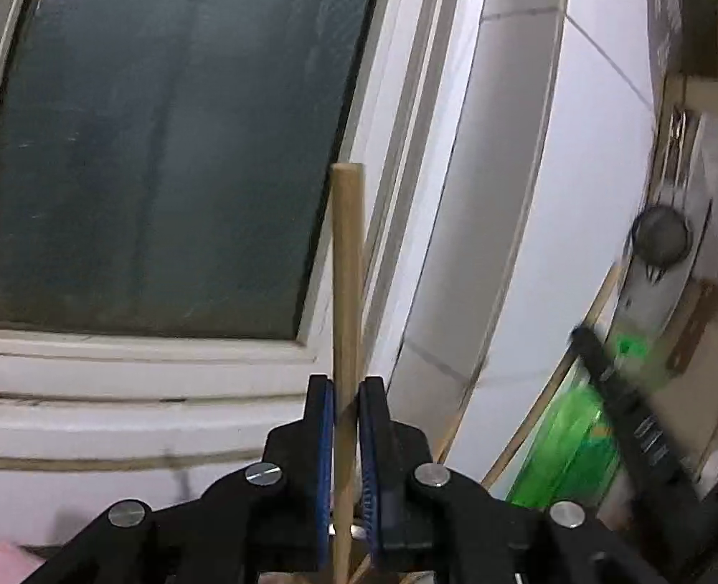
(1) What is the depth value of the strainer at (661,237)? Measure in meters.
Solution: Roughly 0.446 meters.
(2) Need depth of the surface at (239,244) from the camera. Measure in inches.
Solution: About 15.8 inches.
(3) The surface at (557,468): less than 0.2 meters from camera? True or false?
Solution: false
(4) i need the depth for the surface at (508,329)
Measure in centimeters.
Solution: That's 37.6 centimeters.
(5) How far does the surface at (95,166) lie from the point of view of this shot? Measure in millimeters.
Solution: Depth: 308 millimeters.
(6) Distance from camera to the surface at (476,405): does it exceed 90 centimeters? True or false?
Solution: false
